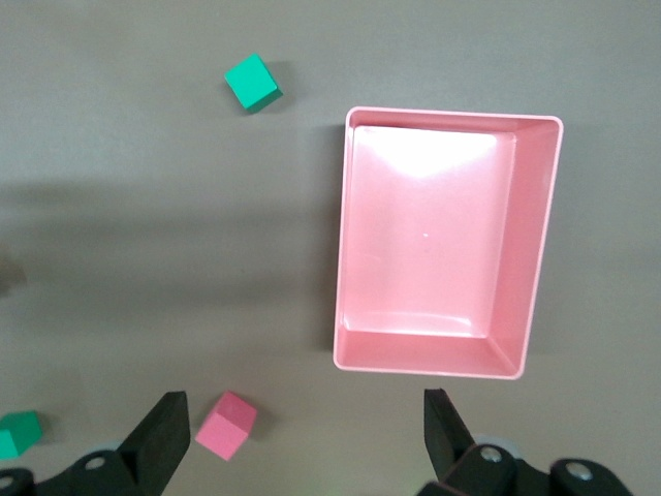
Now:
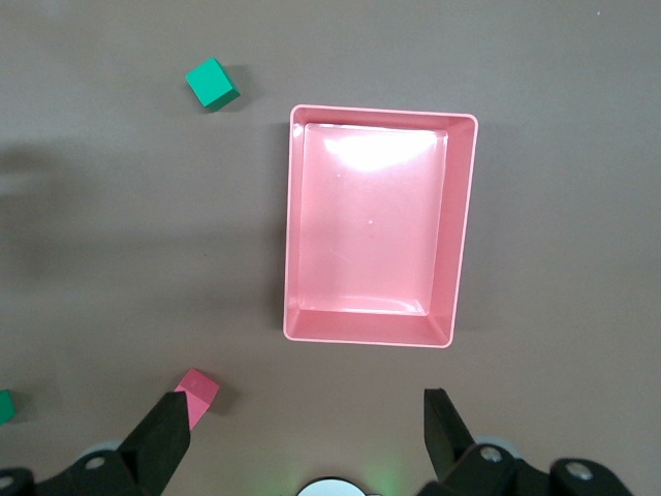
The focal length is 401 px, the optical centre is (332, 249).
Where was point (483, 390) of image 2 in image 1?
[546, 418]
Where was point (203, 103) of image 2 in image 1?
[244, 105]
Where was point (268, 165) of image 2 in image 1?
[313, 173]
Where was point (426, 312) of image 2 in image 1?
[485, 334]
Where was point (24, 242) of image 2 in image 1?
[49, 256]
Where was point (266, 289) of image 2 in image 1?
[309, 308]
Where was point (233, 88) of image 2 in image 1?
[278, 87]
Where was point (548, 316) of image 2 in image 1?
[623, 339]
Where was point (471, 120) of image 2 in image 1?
[555, 123]
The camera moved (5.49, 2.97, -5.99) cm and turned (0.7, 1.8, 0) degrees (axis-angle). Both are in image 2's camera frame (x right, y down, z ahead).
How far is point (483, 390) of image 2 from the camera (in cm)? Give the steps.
In image 1: (546, 418)
Lens distortion: small
Without the rotation = (546, 418) rotated by (-0.7, -1.8, 0) degrees = (531, 421)
Shift in x = 531 - 483 = 48 px
Pixels from centre = 531 - 332 = 199 px
Depth = (focal length * move right - pixels from centre * move ahead) / shift = (401 * 5.49 - 199 * (-5.99)) / 48 = (2201.49 - (-1192.01)) / 48 = 3393.5 / 48 = 70.7 cm
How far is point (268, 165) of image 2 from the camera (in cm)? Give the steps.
In image 1: (313, 173)
Lens distortion: small
Without the rotation = (313, 173) rotated by (-0.7, -1.8, 0) degrees = (300, 178)
Shift in x = 300 - 268 = 32 px
Pixels from centre = 300 - 332 = -32 px
Depth = (focal length * move right - pixels from centre * move ahead) / shift = (401 * 5.49 - (-32) * (-5.99)) / 32 = (2201.49 - 191.68) / 32 = 2009.81 / 32 = 62.8 cm
